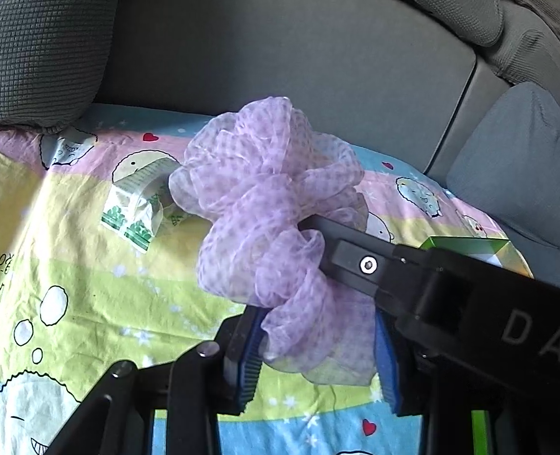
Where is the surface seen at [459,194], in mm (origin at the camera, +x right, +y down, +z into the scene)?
(400, -73, 588)

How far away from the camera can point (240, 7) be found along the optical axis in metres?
0.389

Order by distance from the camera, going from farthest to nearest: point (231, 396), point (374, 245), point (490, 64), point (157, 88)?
point (490, 64), point (157, 88), point (374, 245), point (231, 396)

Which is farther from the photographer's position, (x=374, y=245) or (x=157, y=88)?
(x=157, y=88)

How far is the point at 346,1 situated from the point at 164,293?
516mm

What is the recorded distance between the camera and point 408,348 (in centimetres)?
7.6

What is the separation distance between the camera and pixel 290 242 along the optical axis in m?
0.097

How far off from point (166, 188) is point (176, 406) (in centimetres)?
22.9

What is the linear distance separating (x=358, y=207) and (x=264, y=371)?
16.5cm

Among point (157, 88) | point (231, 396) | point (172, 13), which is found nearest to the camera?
point (231, 396)

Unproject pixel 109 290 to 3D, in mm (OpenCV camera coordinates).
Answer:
(-149, 54, 227)

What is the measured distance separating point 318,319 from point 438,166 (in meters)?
0.687

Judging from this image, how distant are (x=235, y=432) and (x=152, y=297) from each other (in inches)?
5.04

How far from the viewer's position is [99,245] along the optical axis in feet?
0.829

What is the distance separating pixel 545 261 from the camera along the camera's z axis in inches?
22.76

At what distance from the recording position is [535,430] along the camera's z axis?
0.121 feet

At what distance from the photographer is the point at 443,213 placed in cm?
49.0

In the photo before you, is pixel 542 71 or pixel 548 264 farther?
pixel 548 264

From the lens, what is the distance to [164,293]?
9.66 inches

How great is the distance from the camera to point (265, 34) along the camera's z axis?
42.5cm

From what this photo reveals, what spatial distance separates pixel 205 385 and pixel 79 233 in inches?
10.19

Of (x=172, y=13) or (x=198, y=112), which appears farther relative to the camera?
(x=198, y=112)

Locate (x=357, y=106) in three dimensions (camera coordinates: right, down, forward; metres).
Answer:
(0.142, -0.231, 0.529)
